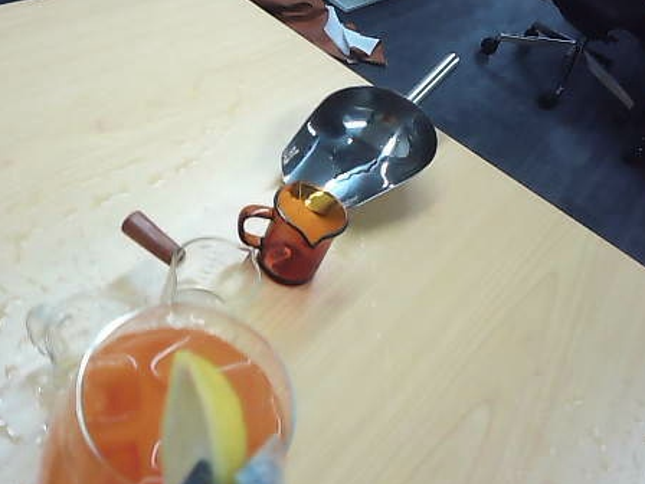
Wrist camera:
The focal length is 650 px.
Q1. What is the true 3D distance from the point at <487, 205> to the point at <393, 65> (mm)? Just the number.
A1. 2024

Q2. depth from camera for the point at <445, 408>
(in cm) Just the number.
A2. 48.2

